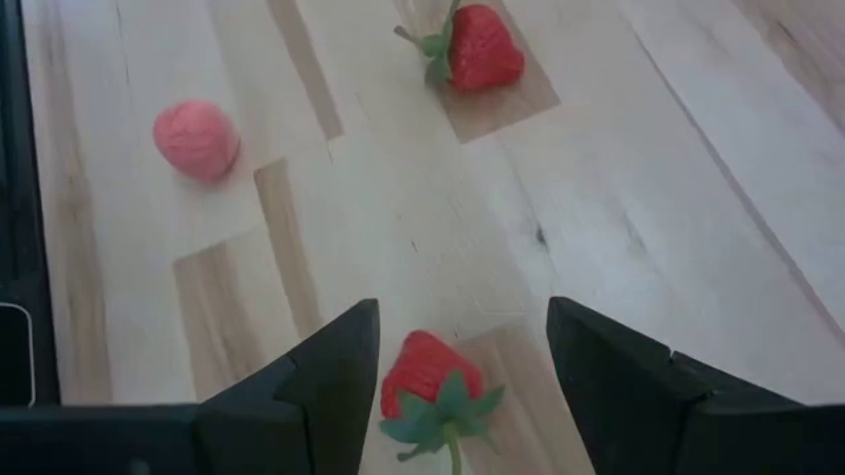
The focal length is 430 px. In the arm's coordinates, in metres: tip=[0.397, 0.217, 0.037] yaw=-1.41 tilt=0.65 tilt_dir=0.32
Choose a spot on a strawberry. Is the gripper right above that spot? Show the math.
Strawberry: at (429, 383)
Where the gripper would land: (470, 329)
Error right in the image ≈ -0.012 m
Error up in the image ≈ -0.017 m
Image right, in the arm's axes = (cos(yaw), sin(yaw)) = (cos(-1.41), sin(-1.41)) = (0.160, -0.987)
Image up, in the arm's axes = (-sin(yaw), cos(yaw)) = (0.987, 0.160)
Move = error right · image right + error up · image up = -0.012 · (0.160, -0.987) + (-0.017) · (0.987, 0.160) = (-0.019, 0.009) m
New position = tip + move = (0.397, 0.217) + (-0.019, 0.009) = (0.378, 0.226) m
Distance to move = √((-0.019)² + 0.009²) = 0.021 m
Lined up (within 0.02 m)? 0.021 ≥ 0.02, so no
